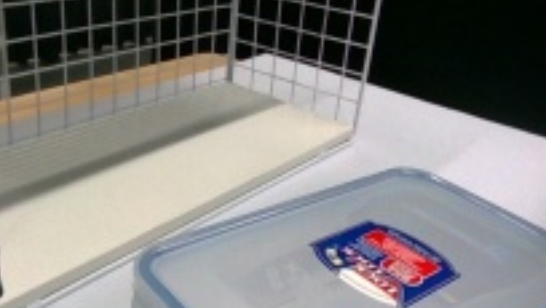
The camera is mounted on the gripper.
1. What's the camera's distance to the box seen at (351,306), in metres? Just the number.
0.227
2. What's the camera's distance to the spot at pixel (234,79), in metres? Just the number.
0.649
3. What's the camera's distance to the spot at pixel (38,253), in metres? Just the number.
0.316
